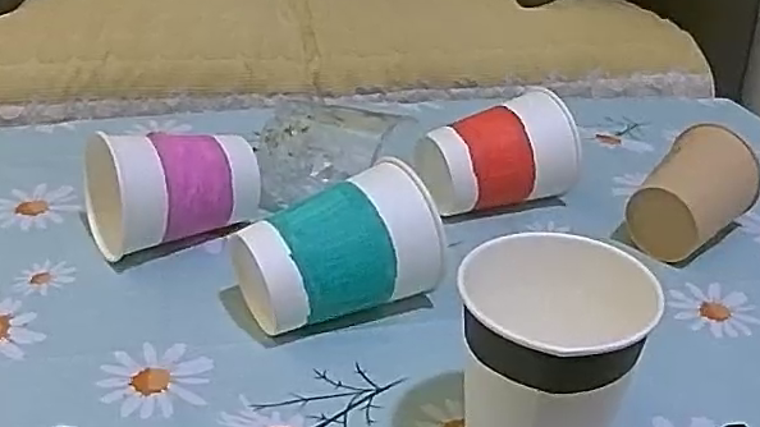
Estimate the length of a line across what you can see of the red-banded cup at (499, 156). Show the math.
Real size ≈ 6.4 cm
Endpoints: (481, 110), (518, 206)
Size in the image = √((518 - 481)² + (206 - 110)²) = 103 px
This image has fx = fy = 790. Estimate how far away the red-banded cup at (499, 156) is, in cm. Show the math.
Distance = focal length × real size / size in the image = 790 × 6.4 / 103 = 49.1 cm
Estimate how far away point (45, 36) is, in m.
0.90
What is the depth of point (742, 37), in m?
1.06
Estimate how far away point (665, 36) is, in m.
1.06
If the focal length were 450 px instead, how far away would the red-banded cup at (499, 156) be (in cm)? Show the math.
Distance = focal length × real size / size in the image = 450 × 6.4 / 103 = 28.0 cm
